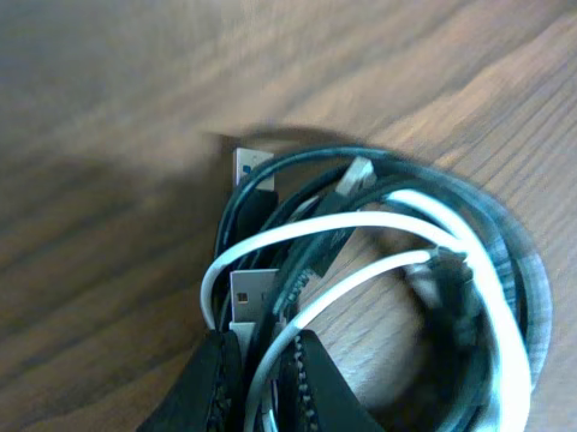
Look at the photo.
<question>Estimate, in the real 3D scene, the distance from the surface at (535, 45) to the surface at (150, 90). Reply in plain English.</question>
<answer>The surface at (535, 45) and the surface at (150, 90) are 16.8 centimetres apart.</answer>
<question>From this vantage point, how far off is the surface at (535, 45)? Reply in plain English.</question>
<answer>Seen from the camera, the surface at (535, 45) lies at a depth of 18.1 centimetres.</answer>
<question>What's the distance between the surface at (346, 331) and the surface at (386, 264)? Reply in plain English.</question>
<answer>The actual distance between the surface at (346, 331) and the surface at (386, 264) is close to 2.6 centimetres.</answer>
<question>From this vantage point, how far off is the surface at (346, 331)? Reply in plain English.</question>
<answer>The range from the camera to the surface at (346, 331) is 13.2 centimetres.</answer>
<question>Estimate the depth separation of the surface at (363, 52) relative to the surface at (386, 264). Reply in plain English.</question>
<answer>Along the optical axis, the surface at (363, 52) is offset behind the surface at (386, 264) by 2.7 centimetres.</answer>
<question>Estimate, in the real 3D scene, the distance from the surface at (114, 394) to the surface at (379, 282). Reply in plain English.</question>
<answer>distance from the surface at (114, 394) to the surface at (379, 282) is roughly 9.2 centimetres</answer>
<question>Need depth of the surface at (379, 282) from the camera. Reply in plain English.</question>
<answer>The image puts the surface at (379, 282) at a depth of 13.9 centimetres.</answer>
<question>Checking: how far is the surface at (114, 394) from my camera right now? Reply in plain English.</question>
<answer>The surface at (114, 394) is at a depth of 11.1 centimetres.</answer>
